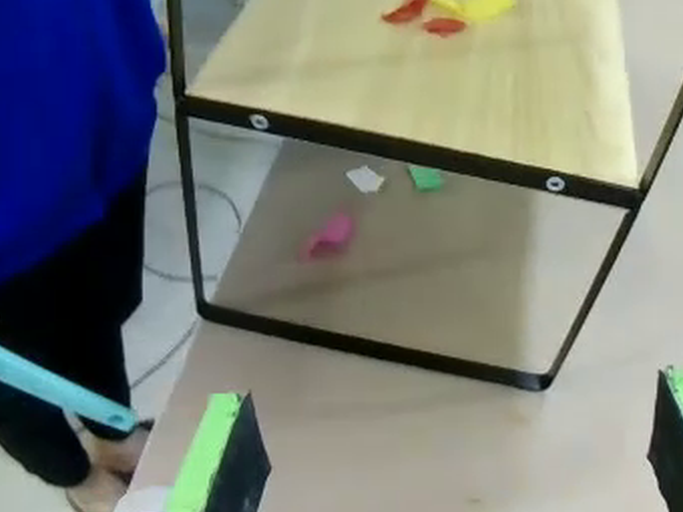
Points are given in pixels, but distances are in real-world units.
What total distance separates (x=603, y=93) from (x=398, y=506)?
0.750 ft

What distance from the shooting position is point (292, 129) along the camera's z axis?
30.1 centimetres

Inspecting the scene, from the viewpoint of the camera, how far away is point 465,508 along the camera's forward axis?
35.6 centimetres

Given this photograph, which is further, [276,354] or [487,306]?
[487,306]

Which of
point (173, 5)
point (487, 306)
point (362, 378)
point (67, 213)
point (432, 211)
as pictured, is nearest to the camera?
point (173, 5)

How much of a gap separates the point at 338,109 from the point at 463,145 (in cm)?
5.4

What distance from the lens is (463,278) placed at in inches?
17.98

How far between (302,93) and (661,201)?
1.092 ft

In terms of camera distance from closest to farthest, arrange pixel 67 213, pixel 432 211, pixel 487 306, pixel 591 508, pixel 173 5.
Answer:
pixel 173 5 → pixel 591 508 → pixel 487 306 → pixel 432 211 → pixel 67 213

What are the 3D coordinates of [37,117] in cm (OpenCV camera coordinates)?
(-23.1, -9.9, 51.1)

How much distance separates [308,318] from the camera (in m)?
0.429

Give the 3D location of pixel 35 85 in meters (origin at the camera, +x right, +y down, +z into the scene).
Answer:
(-0.228, -0.120, 0.495)

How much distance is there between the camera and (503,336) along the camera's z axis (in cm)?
42.8

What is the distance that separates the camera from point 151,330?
1.446m

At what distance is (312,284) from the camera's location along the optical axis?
0.447 metres

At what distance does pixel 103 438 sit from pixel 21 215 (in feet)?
2.335

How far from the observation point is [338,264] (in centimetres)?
45.7

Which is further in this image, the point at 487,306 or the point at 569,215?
the point at 569,215

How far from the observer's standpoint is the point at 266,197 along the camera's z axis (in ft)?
1.607

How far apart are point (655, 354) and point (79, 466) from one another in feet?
3.191

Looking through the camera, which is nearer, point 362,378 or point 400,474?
point 400,474

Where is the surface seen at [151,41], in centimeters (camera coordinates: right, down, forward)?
(-17.1, -18.6, 61.1)

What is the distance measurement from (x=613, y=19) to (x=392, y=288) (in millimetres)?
207
